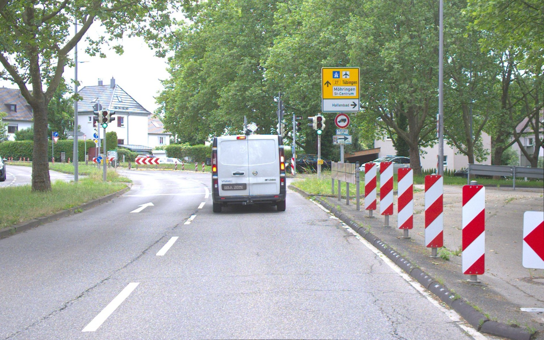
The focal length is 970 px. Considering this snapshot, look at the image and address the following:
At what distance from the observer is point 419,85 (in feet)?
188

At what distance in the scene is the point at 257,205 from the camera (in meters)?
23.2

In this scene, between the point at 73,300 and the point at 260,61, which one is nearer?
the point at 73,300

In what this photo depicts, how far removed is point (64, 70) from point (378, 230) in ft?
61.1

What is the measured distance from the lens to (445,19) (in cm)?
5686

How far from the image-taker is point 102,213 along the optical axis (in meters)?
25.5

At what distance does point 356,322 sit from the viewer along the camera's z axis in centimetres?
882

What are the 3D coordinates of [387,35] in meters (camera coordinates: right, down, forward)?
(6.52, -7.27, 54.13)

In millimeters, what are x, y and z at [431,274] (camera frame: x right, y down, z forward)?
(1924, 1280, 11543)

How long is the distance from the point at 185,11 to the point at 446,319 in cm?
2412

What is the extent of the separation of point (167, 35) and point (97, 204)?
11.0 metres

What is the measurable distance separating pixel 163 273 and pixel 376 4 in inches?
1728

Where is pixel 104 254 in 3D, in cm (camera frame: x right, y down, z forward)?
(-258, 135, 1508)

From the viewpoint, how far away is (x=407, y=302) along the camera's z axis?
33.2ft

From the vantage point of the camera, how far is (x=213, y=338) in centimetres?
811

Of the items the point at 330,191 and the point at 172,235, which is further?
the point at 330,191

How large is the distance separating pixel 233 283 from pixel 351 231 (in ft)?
24.6

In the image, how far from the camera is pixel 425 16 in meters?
53.5

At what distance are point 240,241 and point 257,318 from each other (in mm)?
7812

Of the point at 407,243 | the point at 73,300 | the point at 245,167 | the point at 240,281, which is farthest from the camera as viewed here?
the point at 245,167

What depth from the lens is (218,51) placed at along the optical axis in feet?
245

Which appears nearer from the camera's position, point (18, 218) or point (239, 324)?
point (239, 324)

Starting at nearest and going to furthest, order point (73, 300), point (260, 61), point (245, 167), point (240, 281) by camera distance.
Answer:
point (73, 300) < point (240, 281) < point (245, 167) < point (260, 61)
